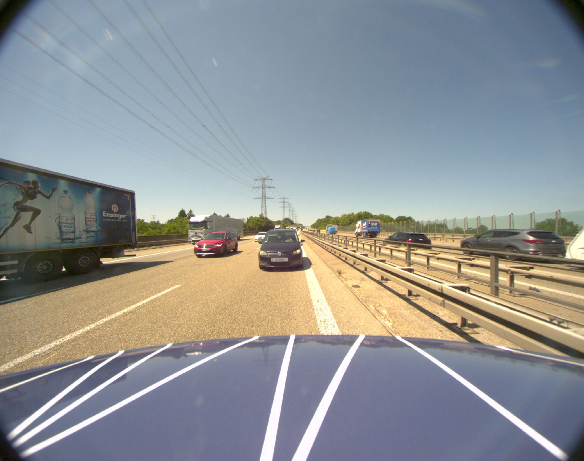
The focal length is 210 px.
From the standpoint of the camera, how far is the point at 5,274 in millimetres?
7028

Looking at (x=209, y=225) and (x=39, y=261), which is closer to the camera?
(x=39, y=261)

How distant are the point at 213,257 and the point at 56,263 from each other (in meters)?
7.24

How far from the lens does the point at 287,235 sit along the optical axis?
30.2 feet

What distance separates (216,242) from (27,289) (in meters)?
7.46

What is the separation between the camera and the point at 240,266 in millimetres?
9888

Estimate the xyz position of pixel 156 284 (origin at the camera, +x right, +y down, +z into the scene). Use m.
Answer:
(-4.61, 1.73, 6.91)

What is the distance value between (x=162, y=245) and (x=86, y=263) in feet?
61.6

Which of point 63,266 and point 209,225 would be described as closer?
point 63,266

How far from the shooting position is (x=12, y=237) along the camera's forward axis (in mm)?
6251

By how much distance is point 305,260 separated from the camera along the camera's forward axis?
11.3 meters

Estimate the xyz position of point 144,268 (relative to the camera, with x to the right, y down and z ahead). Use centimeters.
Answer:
(-728, 176, 1003)

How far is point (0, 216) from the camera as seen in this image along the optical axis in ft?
19.7

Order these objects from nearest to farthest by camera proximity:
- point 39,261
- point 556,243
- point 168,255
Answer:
point 39,261 < point 556,243 < point 168,255

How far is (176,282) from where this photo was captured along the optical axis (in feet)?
23.1

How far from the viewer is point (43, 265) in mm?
7071

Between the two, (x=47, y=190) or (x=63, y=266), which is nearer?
(x=47, y=190)

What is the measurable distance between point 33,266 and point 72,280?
138 cm

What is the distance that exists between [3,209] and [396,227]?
5416 centimetres

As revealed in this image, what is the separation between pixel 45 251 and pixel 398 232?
52406 millimetres

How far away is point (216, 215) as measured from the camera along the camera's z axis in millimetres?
29518

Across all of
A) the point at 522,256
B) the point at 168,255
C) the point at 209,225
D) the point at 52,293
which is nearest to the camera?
the point at 52,293

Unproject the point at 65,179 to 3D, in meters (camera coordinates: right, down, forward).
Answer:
(-8.58, -2.02, 7.73)
